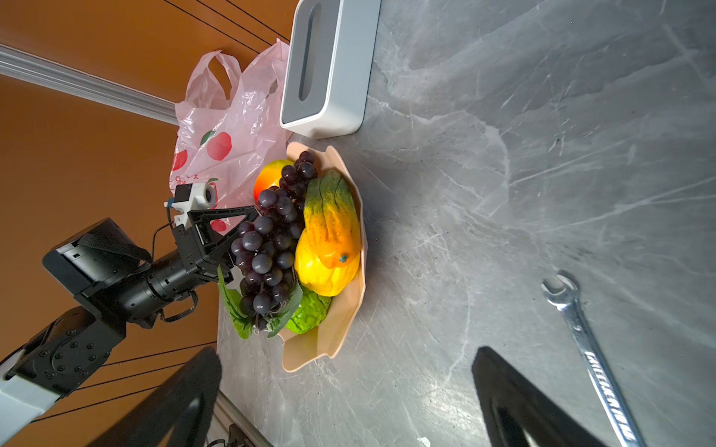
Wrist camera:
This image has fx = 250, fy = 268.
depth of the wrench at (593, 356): 15.5 cm.
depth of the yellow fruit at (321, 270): 22.1 cm.
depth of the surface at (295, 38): 37.5 cm.
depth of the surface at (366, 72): 32.3 cm.
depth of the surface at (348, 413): 30.4 cm.
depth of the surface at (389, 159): 29.3 cm.
